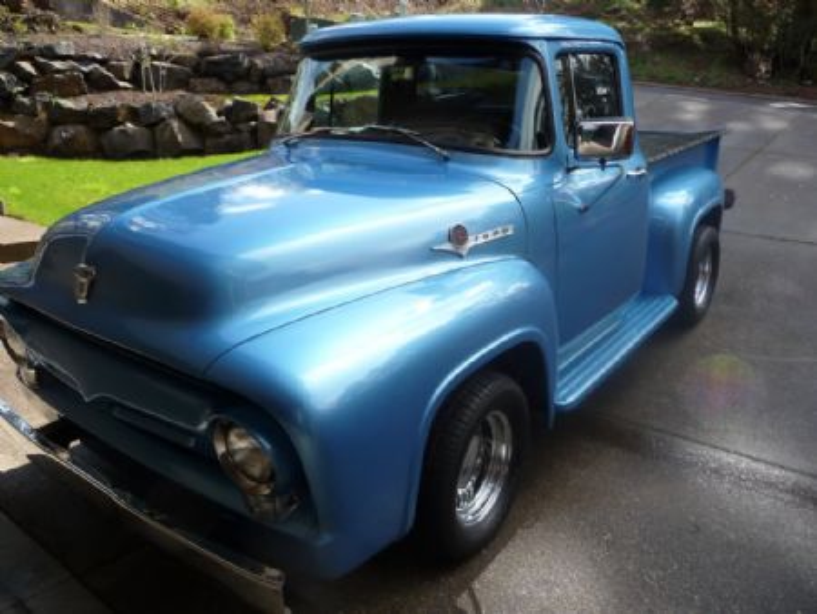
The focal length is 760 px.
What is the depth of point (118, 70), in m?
9.656
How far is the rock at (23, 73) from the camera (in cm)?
895.3
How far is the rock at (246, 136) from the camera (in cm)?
921.1
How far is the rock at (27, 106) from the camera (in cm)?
864.8
